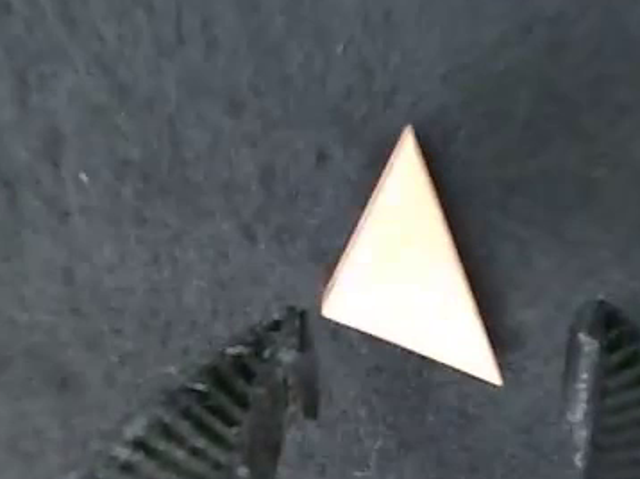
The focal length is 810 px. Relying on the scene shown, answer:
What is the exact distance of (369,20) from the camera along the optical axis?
128 millimetres

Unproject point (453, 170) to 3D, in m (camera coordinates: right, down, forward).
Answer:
(0.023, -0.012, 0.137)

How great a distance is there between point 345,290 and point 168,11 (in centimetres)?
5.4

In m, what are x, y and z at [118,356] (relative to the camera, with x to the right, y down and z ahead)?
(-0.038, 0.022, 0.156)

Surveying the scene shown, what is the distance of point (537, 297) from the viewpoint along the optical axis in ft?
0.48

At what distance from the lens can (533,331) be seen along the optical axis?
0.15 meters

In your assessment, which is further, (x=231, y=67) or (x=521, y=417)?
(x=521, y=417)

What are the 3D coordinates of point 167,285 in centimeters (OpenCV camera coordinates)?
(-2.8, 0.8, 15.0)

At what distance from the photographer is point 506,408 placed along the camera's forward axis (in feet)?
0.51

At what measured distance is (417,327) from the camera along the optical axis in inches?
5.53

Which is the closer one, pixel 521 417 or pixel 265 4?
pixel 265 4

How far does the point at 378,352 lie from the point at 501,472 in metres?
0.04

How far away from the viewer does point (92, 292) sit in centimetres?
15.1

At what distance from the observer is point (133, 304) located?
152mm

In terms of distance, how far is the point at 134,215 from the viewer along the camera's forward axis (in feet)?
0.47

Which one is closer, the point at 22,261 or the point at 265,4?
the point at 265,4

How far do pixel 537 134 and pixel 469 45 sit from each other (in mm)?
19

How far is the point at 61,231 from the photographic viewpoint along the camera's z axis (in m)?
0.15

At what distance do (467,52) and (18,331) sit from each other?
96 mm

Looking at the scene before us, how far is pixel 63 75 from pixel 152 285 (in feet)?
0.13

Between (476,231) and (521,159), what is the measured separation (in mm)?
15
